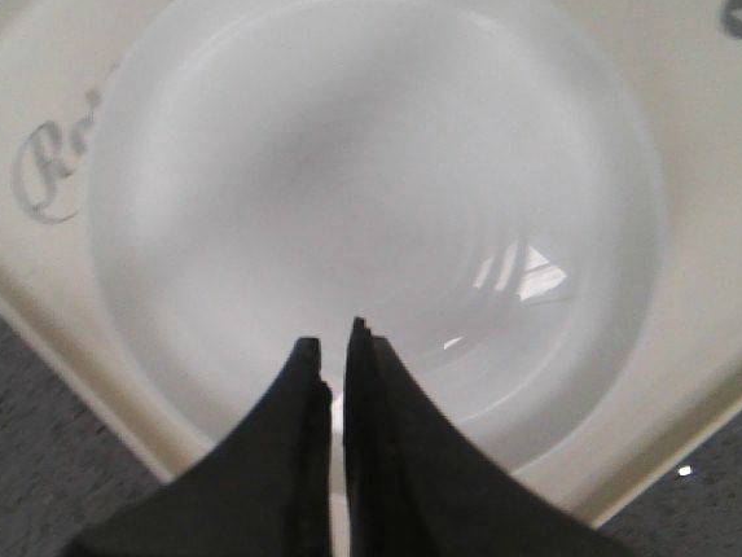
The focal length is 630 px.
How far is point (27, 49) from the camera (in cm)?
22.8
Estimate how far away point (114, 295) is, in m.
0.228
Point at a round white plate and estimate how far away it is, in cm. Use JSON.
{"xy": [390, 140], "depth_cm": 21.8}
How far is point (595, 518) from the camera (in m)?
0.213
